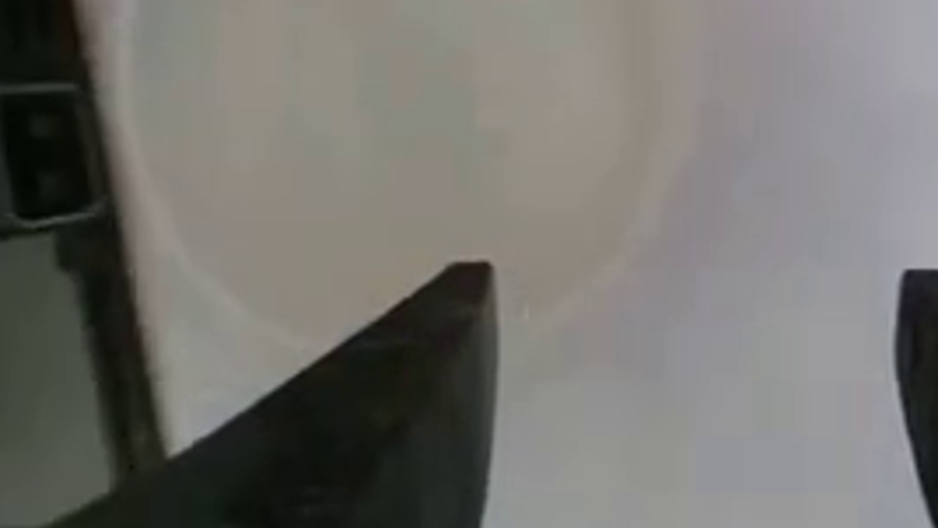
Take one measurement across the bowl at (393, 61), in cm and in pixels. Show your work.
Physical size ≈ 17.0 cm
Edges: (117, 106), (687, 11)
Size in the image = √((687 − 117)² + (106 − 11)²) = 578 px
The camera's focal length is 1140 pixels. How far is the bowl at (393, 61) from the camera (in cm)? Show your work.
Distance = focal length × physical size ÷ size in the image = 1140 × 17.0 ÷ 578 = 33.5 cm
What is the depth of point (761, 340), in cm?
34.6
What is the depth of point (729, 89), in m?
0.34
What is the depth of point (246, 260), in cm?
32.8
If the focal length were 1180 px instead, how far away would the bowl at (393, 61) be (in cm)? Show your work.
Distance = focal length × physical size ÷ size in the image = 1180 × 17.0 ÷ 578 = 34.7 cm
